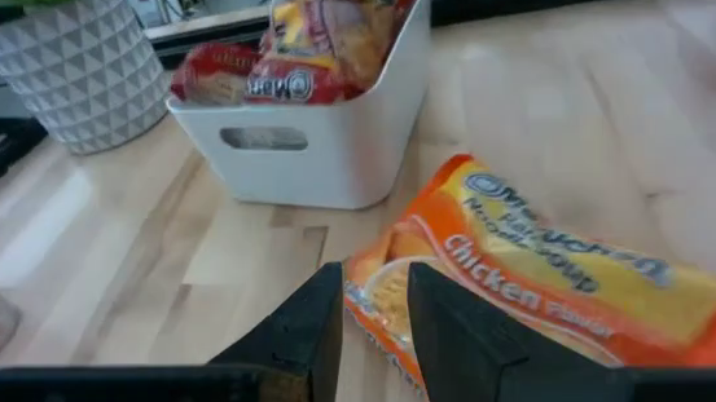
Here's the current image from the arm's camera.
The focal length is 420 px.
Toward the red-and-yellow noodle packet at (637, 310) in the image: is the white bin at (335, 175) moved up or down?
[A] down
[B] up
A
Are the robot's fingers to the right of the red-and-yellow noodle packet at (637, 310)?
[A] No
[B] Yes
A
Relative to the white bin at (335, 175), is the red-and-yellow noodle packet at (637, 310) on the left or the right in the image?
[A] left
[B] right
B
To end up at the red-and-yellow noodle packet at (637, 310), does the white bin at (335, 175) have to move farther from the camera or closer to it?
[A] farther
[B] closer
B
